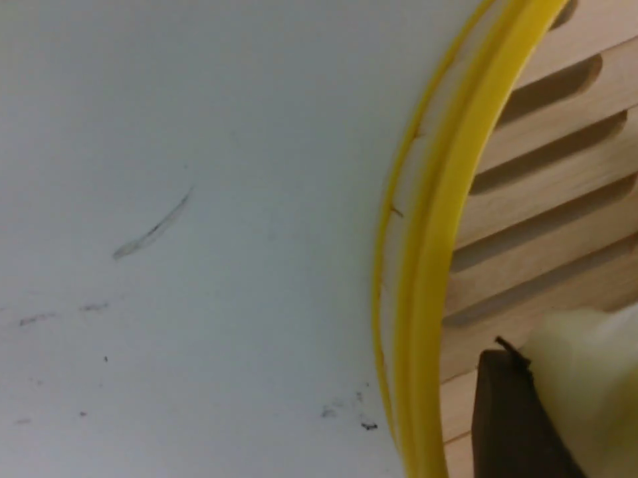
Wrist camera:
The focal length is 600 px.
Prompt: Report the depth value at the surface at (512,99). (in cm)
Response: 14.0

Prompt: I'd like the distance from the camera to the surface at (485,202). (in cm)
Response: 14.3

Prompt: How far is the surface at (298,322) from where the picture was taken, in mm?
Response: 155

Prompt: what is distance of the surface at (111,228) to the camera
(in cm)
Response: 15.0

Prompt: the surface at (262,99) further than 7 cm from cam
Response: Yes

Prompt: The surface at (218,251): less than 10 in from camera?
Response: Yes

